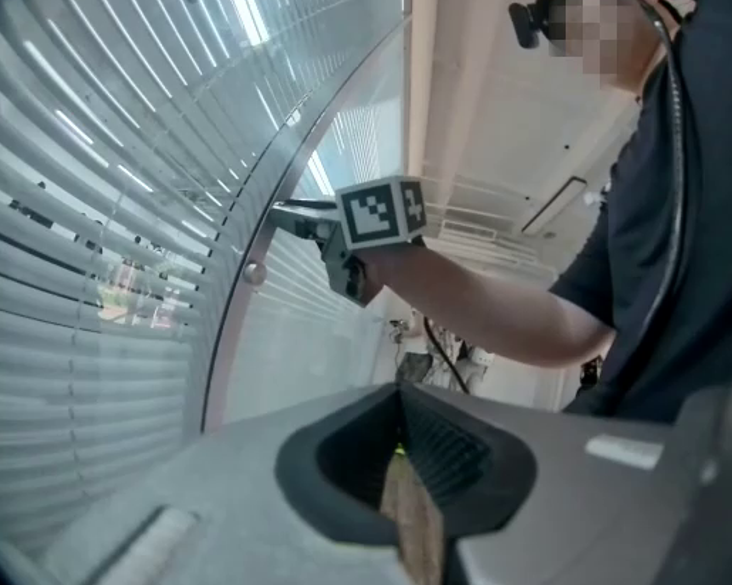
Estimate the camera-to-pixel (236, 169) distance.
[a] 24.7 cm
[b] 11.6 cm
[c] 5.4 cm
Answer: [a]
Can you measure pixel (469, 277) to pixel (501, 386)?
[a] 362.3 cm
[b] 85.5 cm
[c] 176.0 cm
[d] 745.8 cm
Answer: [a]
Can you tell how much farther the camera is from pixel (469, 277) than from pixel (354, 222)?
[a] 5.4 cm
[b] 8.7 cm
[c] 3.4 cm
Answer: [c]
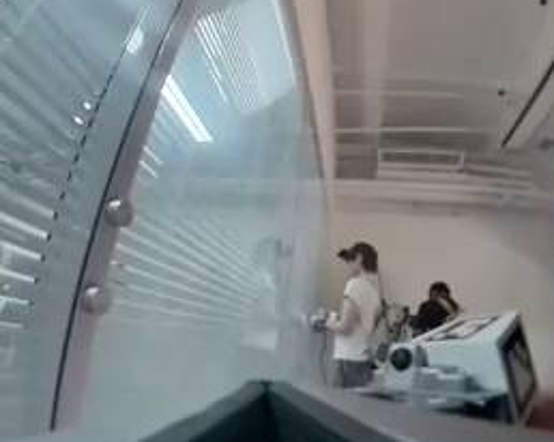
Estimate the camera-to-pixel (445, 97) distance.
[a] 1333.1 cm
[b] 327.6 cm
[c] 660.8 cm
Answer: [b]
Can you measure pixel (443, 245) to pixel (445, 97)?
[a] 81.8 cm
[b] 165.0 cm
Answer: [b]
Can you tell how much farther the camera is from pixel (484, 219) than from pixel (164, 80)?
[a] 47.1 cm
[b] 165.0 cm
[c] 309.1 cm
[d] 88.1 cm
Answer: [c]
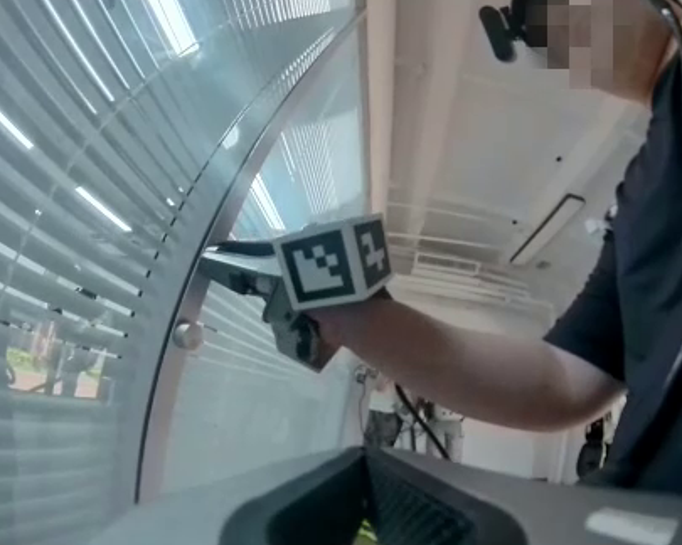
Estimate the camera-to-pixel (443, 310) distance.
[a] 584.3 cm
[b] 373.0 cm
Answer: [b]
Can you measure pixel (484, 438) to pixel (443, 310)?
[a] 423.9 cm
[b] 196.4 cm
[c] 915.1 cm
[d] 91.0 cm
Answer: [b]
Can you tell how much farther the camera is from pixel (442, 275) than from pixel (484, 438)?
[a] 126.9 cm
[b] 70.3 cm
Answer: [a]
